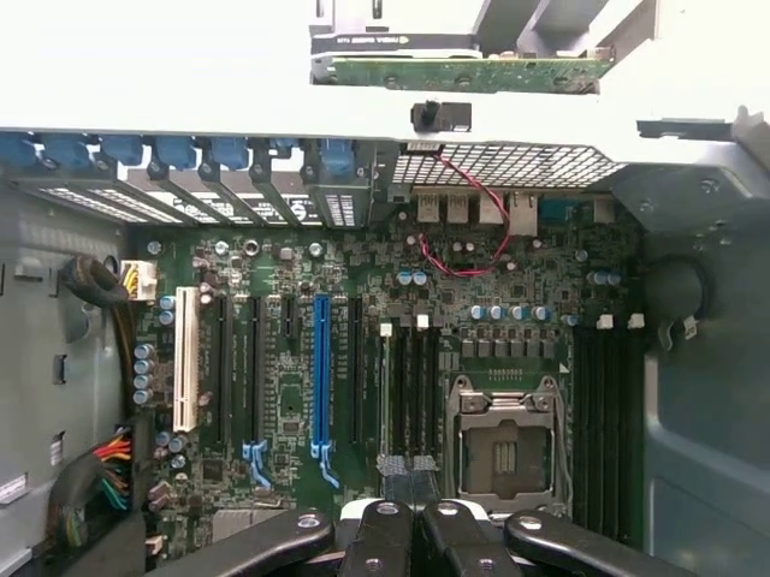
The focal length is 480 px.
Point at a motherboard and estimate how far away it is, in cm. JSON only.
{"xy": [314, 366], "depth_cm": 29.0}
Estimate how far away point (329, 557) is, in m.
0.09
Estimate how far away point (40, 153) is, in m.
0.18
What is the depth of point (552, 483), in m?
0.30
